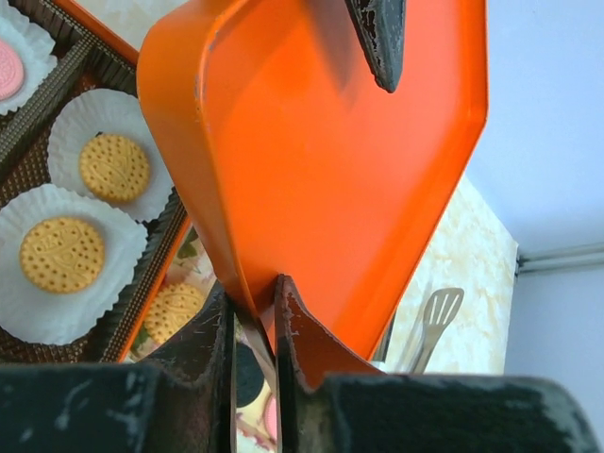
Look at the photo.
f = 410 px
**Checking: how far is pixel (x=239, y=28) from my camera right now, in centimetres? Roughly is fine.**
Pixel (x=239, y=28) sits about 11 centimetres away.

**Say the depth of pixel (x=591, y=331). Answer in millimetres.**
Approximately 638 millimetres.

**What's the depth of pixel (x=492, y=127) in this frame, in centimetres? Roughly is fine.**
60 centimetres or so.

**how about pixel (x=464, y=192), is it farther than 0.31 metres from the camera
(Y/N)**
Y

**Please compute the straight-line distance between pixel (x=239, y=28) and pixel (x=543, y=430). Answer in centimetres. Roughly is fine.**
About 11 centimetres apart.

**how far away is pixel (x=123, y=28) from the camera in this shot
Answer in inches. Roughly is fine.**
Pixel (x=123, y=28) sits about 12 inches away.

